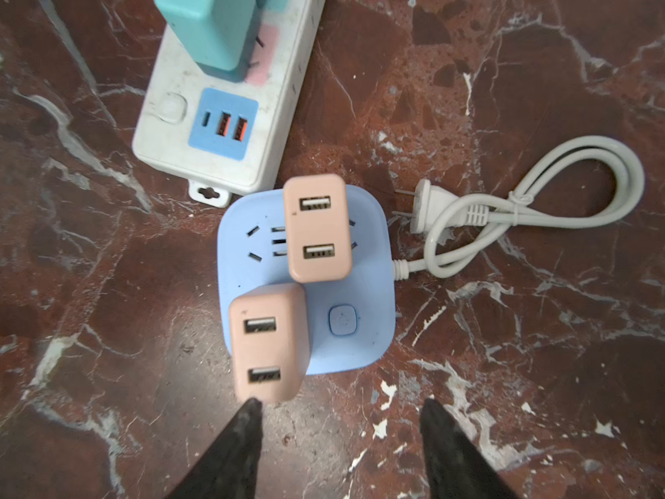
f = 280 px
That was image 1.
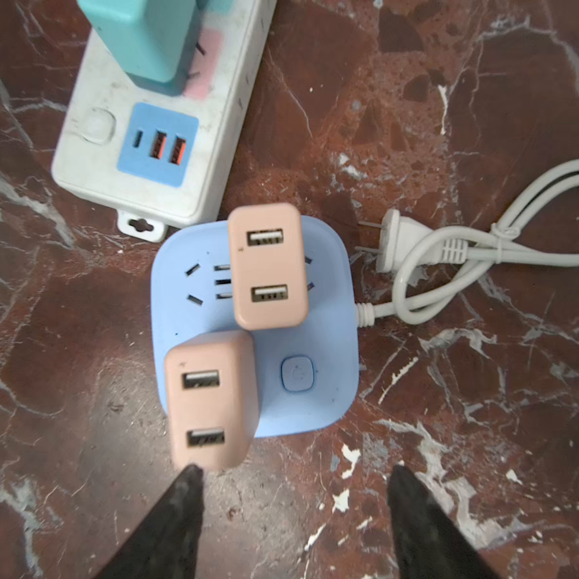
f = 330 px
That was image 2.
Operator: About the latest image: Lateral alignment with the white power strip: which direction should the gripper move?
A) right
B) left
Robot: B
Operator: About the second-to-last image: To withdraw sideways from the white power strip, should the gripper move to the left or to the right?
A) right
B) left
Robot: A
